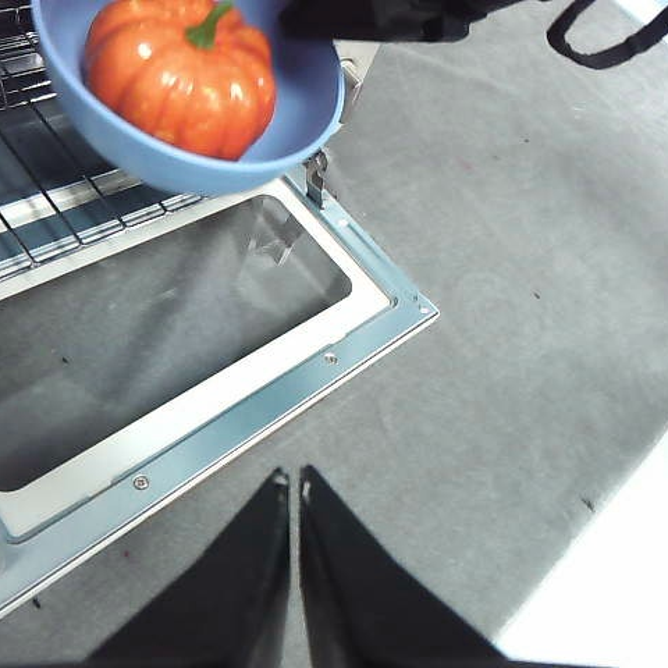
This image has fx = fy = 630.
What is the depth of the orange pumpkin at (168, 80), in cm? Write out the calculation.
True size ≈ 7.9 cm
Edges: (86, 80), (273, 80)
Size in pixels = 273 − 86 = 187 px
Distance from the camera = focal length × true size / size in pixels = 630 × 7.9 / 187 = 26.6 cm
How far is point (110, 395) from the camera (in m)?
0.338
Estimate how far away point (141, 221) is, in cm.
35.9
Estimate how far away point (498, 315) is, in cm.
46.0
